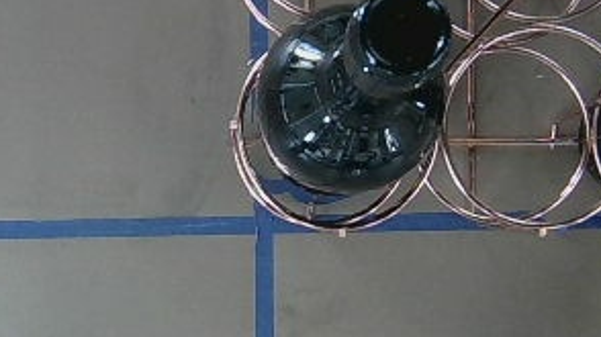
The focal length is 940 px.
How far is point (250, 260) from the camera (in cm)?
51.2
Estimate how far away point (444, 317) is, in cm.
51.5
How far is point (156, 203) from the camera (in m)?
0.51
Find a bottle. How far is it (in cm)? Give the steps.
Position in the image: (381, 129)
Edge pixels: (331, 9), (393, 180)
Apparent span = sqrt((393 - 331)^2 + (180 - 9)^2) = 182 px
Real span ≈ 6.7 cm
Depth = focal length * real span / apparent span = 940 * 6.7 / 182 = 34.6 cm
